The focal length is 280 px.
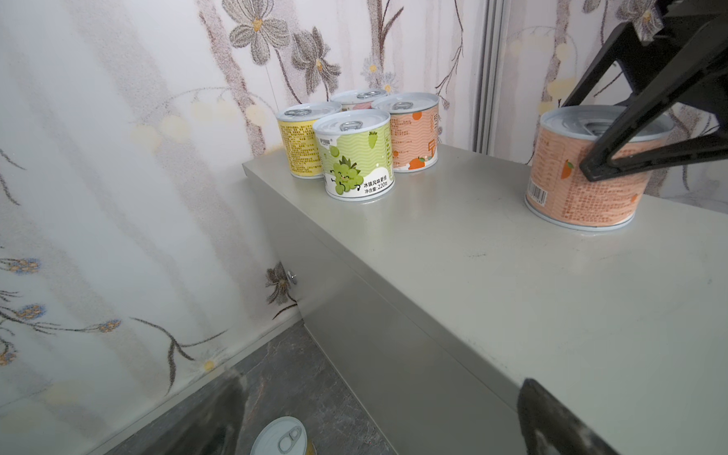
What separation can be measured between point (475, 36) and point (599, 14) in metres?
0.26

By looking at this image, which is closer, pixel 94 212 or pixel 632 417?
pixel 632 417

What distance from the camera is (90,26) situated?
33.7 centimetres

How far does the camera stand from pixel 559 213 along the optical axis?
19.6 cm

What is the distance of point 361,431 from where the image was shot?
42.3 centimetres

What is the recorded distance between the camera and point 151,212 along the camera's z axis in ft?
1.42

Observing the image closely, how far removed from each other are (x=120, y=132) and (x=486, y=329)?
1.588ft

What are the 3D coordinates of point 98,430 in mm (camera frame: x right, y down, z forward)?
(-444, 319, 487)

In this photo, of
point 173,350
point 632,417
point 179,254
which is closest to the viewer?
point 632,417

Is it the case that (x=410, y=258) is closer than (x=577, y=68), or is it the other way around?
(x=410, y=258)

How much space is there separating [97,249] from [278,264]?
0.27m

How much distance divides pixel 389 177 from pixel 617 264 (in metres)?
0.19

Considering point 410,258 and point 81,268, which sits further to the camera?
point 81,268

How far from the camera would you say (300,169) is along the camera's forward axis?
321mm

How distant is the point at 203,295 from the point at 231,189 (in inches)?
7.52

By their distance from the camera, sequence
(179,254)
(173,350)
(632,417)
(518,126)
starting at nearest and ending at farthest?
(632,417) < (179,254) < (173,350) < (518,126)

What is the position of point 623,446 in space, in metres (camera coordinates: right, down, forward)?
(0.094, 0.075, 0.094)

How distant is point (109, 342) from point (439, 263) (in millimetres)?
547

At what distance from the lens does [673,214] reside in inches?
7.40

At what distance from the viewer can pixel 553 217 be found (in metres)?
0.20

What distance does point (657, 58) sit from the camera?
18.2 centimetres

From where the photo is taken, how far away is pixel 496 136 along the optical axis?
2.728 ft

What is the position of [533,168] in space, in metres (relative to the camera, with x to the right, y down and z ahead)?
(0.134, -0.043, 0.209)
